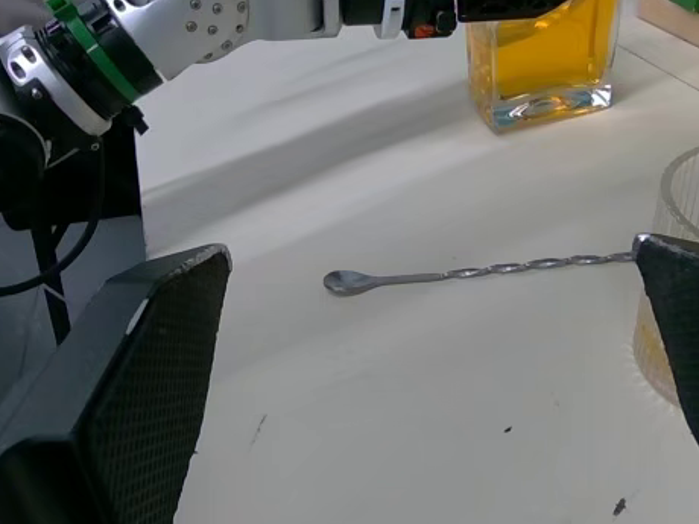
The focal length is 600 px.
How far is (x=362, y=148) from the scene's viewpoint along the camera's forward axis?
428mm

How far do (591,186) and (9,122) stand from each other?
1.052 ft

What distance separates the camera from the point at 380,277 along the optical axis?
33.3 centimetres

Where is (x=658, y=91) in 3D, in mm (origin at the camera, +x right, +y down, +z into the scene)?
(224, -123, 412)

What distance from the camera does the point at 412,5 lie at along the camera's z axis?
333 mm

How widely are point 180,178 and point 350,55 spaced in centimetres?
19.9

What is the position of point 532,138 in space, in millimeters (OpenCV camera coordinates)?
(126, -85, 401)

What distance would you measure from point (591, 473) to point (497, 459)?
1.46 inches

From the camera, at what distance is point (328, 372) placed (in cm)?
29.6

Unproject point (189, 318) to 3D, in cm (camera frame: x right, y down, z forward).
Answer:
(-2.2, 0.8, 8.4)

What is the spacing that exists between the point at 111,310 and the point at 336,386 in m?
0.225

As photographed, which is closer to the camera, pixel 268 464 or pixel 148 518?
pixel 148 518

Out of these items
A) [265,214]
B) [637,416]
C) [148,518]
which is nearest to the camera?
[148,518]

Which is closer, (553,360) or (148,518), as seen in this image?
(148,518)

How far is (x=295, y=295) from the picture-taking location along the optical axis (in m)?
0.336

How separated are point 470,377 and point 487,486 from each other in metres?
0.052

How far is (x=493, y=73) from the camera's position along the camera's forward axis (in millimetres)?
379

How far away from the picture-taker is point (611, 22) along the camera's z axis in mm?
367

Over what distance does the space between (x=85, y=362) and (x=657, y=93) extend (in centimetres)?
44.7

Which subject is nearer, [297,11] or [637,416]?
[637,416]

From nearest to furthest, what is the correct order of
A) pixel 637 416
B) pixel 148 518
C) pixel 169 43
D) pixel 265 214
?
pixel 148 518
pixel 637 416
pixel 169 43
pixel 265 214

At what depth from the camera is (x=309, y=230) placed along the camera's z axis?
0.374m

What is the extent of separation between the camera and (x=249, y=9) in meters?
0.317
